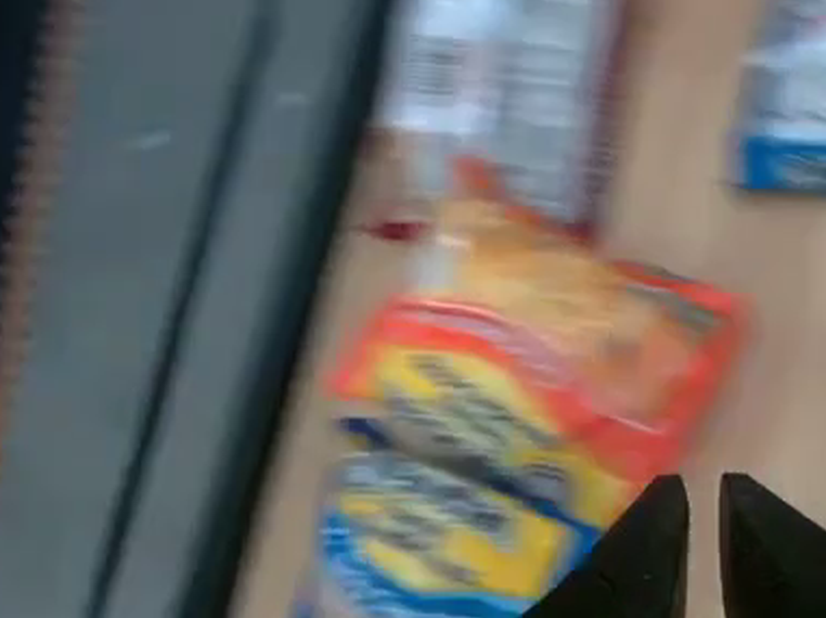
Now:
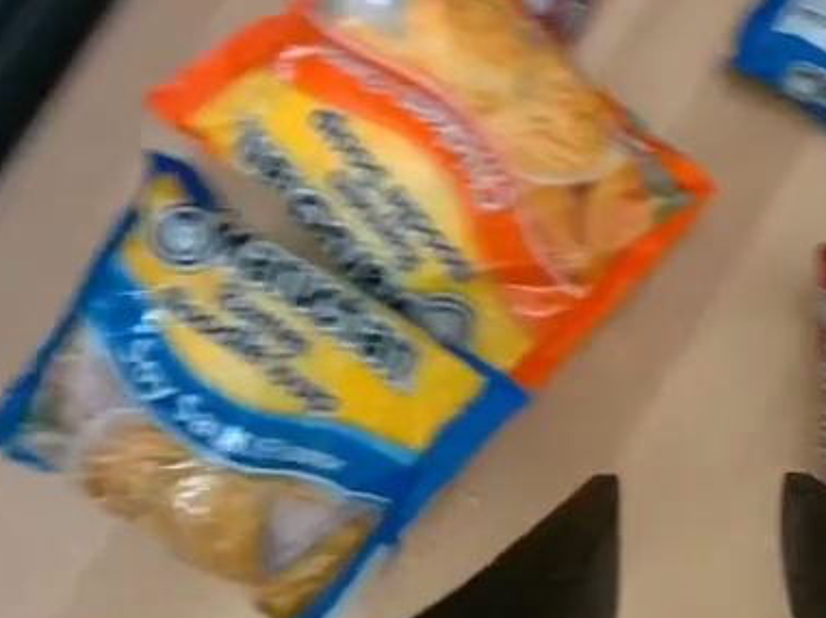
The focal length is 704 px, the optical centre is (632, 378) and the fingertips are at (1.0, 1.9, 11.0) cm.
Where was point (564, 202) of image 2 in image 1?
[608, 362]
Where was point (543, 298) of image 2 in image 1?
[619, 442]
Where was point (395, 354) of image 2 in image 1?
[502, 524]
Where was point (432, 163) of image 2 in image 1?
[500, 367]
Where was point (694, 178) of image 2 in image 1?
[721, 301]
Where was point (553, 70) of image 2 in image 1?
[573, 261]
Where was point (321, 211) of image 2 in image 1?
[439, 427]
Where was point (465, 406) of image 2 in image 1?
[556, 554]
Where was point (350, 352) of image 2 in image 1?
[474, 531]
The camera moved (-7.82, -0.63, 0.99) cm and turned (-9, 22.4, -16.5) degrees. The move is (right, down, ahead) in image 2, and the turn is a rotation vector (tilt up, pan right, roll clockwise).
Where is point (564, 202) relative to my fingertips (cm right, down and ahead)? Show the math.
Same point in image 1: (608, 362)
Lens distortion: small
Corrected for the turn = (608, 362) rotated by (9, -22.4, 16.5) degrees = (338, 193)
Shift in x = 338 − 564 = -226 px
Pixels from centre = 338 − 632 = -294 px
Depth = (focal length × move right − pixels from centre × move ahead) ÷ shift = (704 × (-7.82) − (-294) × 0.99) ÷ (-226) = (-5505.28 − (-291.06)) ÷ (-226) = -5214.22 ÷ (-226) = 23.1 cm
Right of the camera = (x − centre x) × depth ÷ focal length = (564 − 632) × 23.1 ÷ 704 = -2.2 cm
Down from the camera = (y − centre y) × depth ÷ focal length = (202 − 378) × 23.1 ÷ 704 = -5.8 cm
From the fingertips = (right, down, depth) − fingertips = (-2.2, -5.8, 23.1) − (1.0, 1.9, 11.0) = (-3.2, -7.7, 12.1) cm
Is that point where the fingertips would close? no
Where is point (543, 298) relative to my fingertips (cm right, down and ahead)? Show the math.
Same point in image 1: (619, 442)
Lens distortion: small
Corrected for the turn = (619, 442) rotated by (9, -22.4, 16.5) degrees = (327, 283)
Shift in x = 327 − 543 = -216 px
Pixels from centre = 327 − 632 = -305 px
Depth = (focal length × move right − pixels from centre × move ahead) ÷ shift = (704 × (-7.82) − (-305) × 0.99) ÷ (-216) = (-5505.28 − (-301.95)) ÷ (-216) = -5203.33 ÷ (-216) = 24.1 cm
Right of the camera = (x − centre x) × depth ÷ focal length = (543 − 632) × 24.1 ÷ 704 = -3.0 cm
Down from the camera = (y − centre y) × depth ÷ focal length = (298 − 378) × 24.1 ÷ 704 = -2.7 cm
From the fingertips = (right, down, depth) − fingertips = (-3.0, -2.7, 24.1) − (1.0, 1.9, 11.0) = (-4.0, -4.6, 13.1) cm
Is that point where the fingertips would close? no
